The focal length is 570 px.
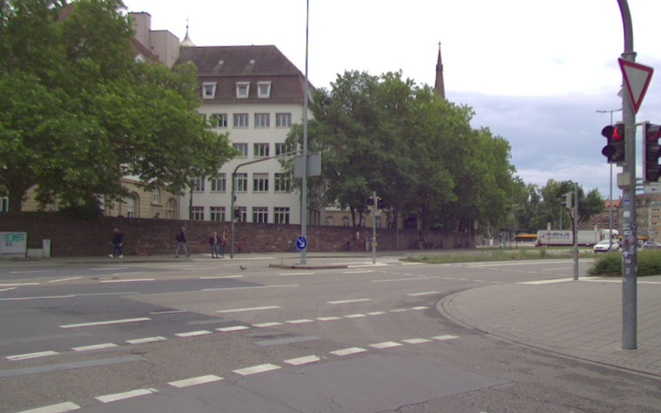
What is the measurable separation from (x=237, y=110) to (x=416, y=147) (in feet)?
64.7

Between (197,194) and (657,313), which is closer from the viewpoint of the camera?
(657,313)

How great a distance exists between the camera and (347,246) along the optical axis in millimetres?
52740

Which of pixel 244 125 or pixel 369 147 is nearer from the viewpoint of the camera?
pixel 369 147

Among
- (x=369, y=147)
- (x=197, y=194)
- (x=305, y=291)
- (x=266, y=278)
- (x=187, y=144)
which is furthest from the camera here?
(x=197, y=194)

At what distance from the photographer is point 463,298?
502 inches

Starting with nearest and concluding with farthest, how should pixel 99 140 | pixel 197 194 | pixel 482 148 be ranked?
pixel 99 140 → pixel 197 194 → pixel 482 148

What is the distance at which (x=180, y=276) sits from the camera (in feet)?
58.1

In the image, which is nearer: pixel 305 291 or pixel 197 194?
pixel 305 291

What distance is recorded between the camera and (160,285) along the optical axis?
15044 mm

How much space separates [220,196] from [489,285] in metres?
48.6

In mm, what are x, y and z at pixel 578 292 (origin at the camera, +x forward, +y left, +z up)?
(13182, -5967, -2002)

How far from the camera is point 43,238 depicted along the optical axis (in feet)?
107

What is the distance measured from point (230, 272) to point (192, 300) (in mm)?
7405

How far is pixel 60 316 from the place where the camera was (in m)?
9.48

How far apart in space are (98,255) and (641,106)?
106 ft

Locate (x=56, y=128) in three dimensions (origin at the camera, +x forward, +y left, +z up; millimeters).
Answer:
(28464, 12782, 3550)

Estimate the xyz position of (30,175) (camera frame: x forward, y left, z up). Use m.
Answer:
(34.15, 16.77, 1.67)

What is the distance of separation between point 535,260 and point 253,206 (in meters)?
36.8

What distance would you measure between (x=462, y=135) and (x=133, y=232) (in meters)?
33.8

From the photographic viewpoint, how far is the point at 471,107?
69103mm

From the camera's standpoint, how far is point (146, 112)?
32734 millimetres

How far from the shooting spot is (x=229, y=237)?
3763 centimetres
